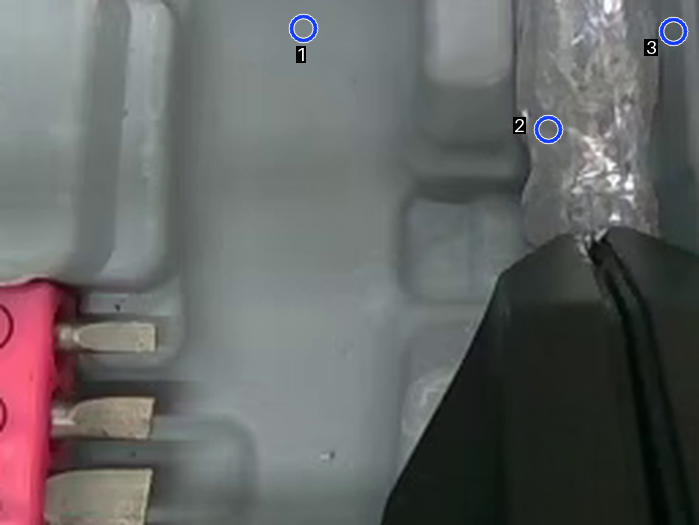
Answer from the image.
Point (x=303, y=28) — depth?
115 millimetres

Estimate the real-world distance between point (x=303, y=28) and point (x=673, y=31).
39 millimetres

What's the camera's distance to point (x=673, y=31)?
105 millimetres

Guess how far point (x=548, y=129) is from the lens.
104 millimetres

